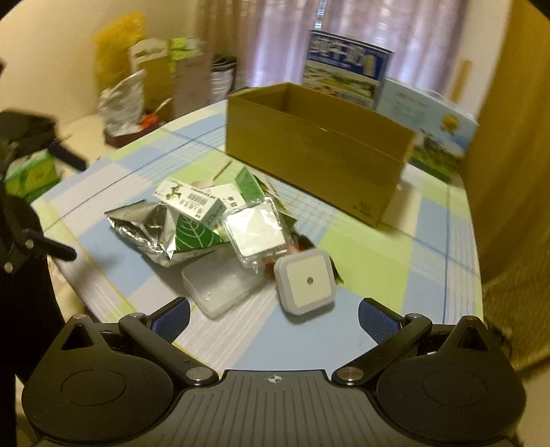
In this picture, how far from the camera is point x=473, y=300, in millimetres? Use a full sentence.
Point x=473, y=300 has a depth from the camera of 333 millimetres.
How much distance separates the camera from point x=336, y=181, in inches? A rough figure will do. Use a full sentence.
Point x=336, y=181 appears at a camera distance of 16 inches.
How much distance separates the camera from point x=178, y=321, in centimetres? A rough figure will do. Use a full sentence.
Point x=178, y=321 lies at roughly 11 centimetres from the camera.
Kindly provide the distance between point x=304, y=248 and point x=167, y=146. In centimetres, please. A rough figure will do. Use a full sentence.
The 3D distance between point x=304, y=248 and point x=167, y=146 comes to 40 centimetres.
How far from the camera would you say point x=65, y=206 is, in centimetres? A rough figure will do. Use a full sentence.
The distance from the camera to point x=65, y=206 is 35 centimetres.
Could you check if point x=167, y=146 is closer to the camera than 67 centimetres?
yes
